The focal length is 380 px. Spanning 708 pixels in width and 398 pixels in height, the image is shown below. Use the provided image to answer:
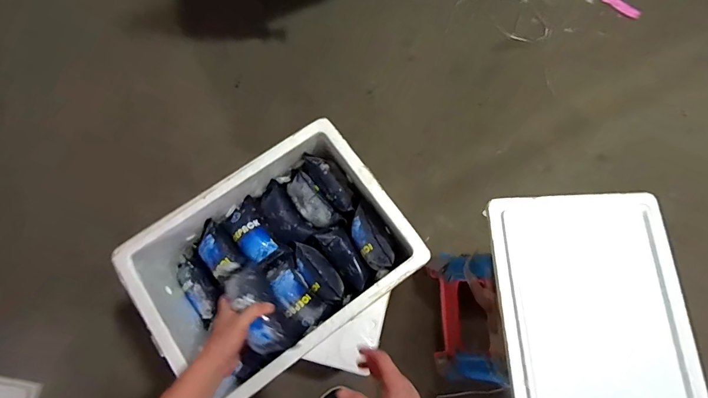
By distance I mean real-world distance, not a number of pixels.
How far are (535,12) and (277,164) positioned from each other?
141.4 cm

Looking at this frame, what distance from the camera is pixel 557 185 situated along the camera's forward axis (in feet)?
4.735

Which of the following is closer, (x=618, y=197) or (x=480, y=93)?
(x=618, y=197)

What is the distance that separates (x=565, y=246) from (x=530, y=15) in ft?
3.982

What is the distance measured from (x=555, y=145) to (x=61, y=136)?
77.43 inches

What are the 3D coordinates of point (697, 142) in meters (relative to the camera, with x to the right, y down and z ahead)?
(1.268, -0.210, 1.411)

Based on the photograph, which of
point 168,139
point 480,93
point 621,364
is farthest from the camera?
point 168,139

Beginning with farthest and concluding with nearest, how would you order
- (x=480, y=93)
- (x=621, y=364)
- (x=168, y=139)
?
(x=168, y=139)
(x=480, y=93)
(x=621, y=364)

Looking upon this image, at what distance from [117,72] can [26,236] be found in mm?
768

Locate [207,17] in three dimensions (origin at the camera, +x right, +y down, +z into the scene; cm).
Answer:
(-62.0, -77.0, 161.9)

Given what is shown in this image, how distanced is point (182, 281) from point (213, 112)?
3.543 ft

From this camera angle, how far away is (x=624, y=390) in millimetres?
759

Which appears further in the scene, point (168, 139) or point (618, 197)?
point (168, 139)

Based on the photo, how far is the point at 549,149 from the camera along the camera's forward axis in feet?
4.931

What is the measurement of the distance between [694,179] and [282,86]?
1653 mm

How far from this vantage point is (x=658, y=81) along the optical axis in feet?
4.852

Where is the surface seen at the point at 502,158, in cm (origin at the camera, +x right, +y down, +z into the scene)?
(58.0, -16.0, 149.2)

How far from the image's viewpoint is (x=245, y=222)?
2.675 feet

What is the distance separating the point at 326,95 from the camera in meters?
1.663

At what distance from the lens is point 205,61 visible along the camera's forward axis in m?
1.660

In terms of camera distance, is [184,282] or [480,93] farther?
[480,93]

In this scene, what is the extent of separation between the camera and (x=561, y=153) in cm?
149.1

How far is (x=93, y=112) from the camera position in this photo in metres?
1.566
